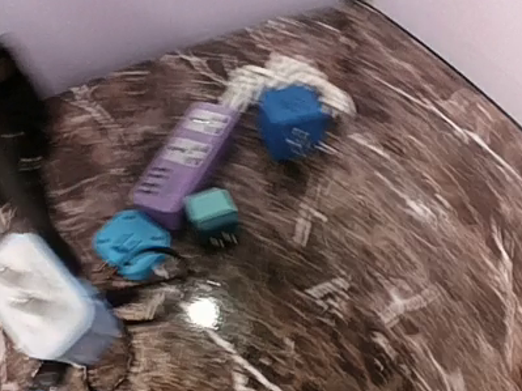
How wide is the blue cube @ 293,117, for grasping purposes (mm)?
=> 77 millimeters
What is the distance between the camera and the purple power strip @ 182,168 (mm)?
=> 451 millimeters
